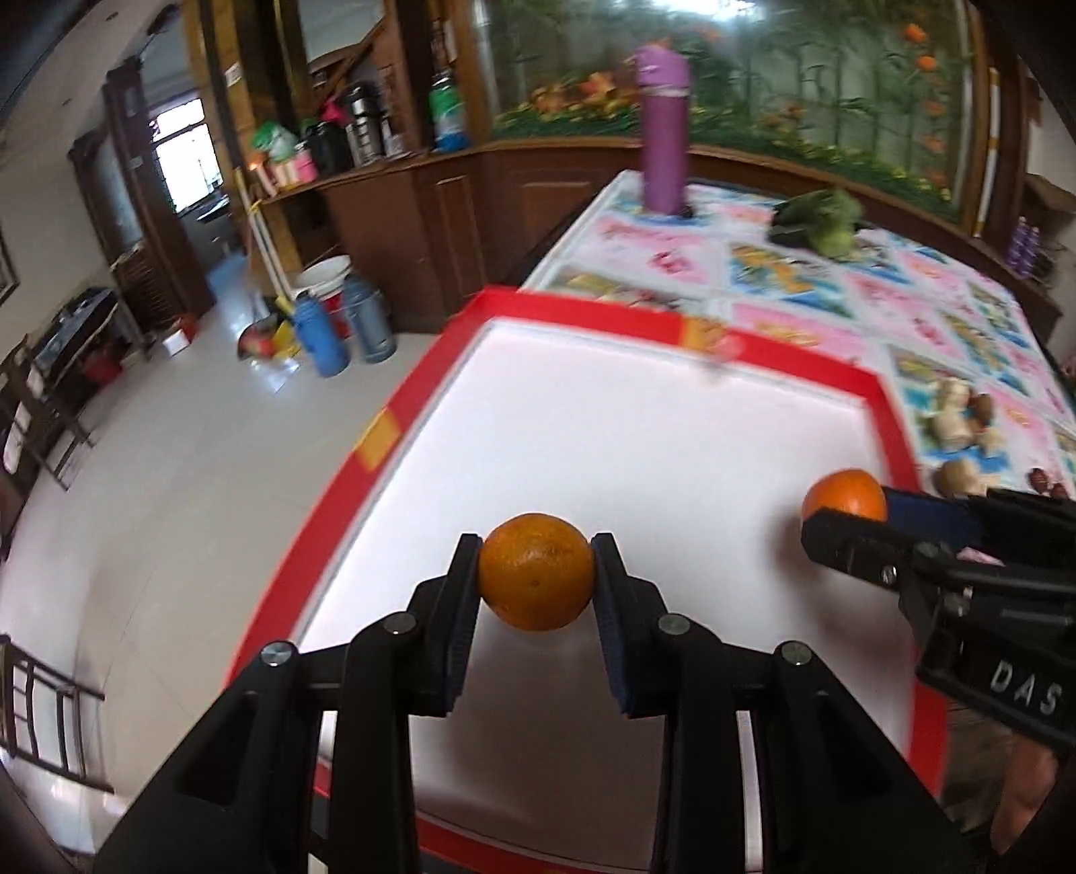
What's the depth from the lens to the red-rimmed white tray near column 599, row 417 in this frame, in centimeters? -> 20.8 cm or so.
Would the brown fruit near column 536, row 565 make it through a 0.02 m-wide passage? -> no
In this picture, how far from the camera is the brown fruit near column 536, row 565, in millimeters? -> 100 mm.
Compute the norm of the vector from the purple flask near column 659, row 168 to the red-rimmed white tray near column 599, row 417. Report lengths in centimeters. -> Estimated: 39.6 cm.
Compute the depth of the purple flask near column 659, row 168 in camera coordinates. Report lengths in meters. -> Close to 0.406 m.
